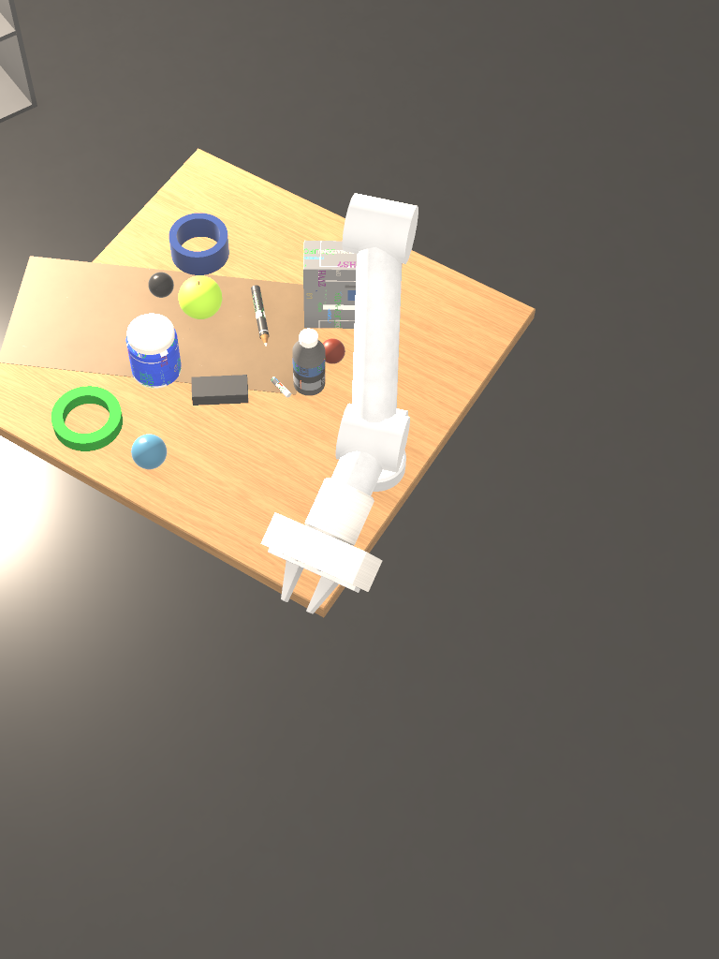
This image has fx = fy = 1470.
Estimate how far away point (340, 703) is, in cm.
284.1
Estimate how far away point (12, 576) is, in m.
2.975
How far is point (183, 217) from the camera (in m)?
2.590
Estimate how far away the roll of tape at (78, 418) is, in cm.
236.0
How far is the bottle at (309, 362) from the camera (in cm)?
237.1
